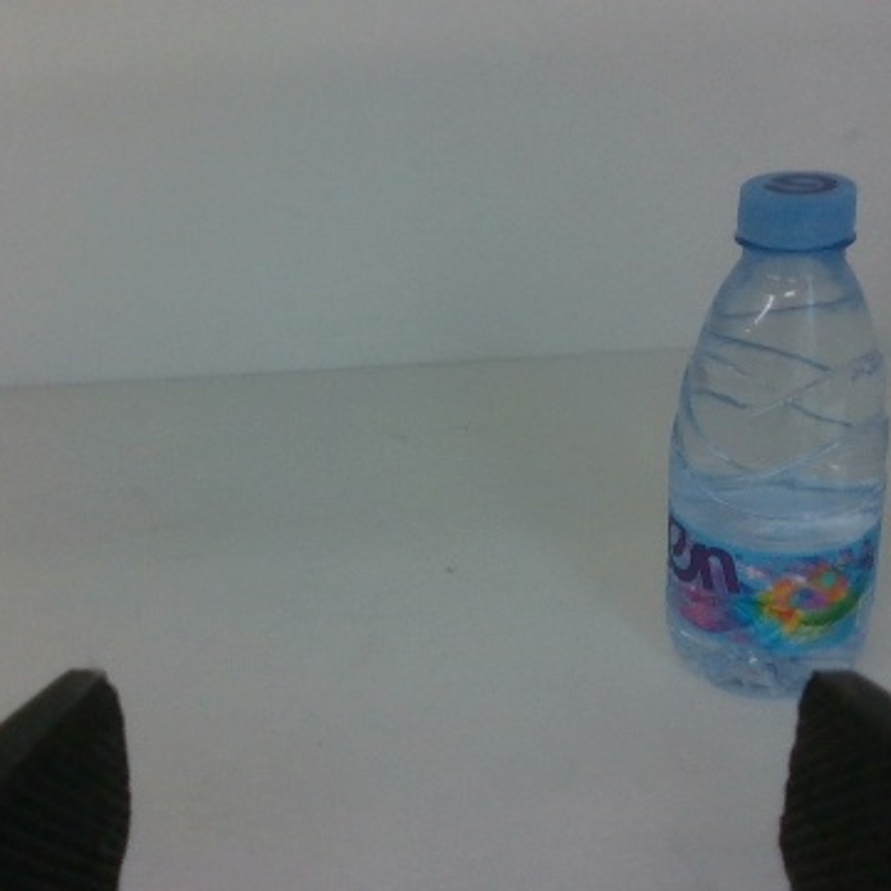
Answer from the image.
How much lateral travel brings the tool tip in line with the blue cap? 10.3 cm right
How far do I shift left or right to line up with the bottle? 10.7 cm right
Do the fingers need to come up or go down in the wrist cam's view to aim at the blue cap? up
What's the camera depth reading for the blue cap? 31.1 cm
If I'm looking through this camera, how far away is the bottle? 33.4 cm
